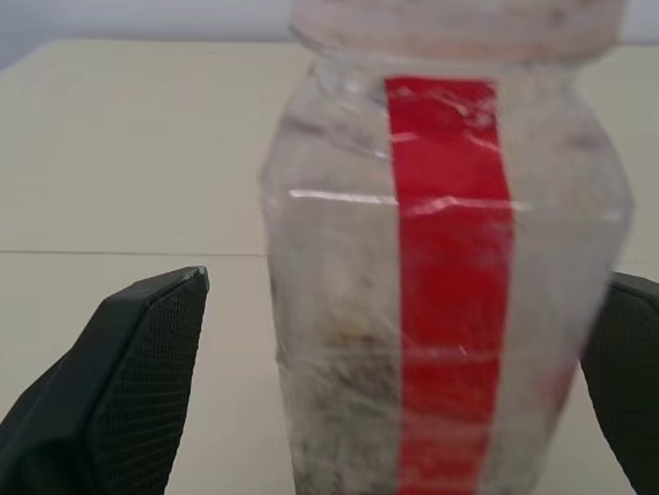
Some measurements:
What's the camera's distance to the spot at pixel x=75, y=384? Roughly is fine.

I'd say 6 centimeters.

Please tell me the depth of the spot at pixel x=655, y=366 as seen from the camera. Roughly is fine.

It's roughly 7 centimeters from the lens.

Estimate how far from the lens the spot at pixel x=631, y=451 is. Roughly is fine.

8 centimeters or so.

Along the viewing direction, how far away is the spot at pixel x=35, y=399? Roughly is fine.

6 centimeters or so.

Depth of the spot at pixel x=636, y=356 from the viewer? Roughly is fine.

Close to 8 centimeters.

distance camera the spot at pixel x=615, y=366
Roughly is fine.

8 centimeters, roughly.

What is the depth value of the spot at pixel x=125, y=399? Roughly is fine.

7 centimeters from the camera.

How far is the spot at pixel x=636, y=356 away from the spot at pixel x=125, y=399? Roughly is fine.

Roughly 7 centimeters.

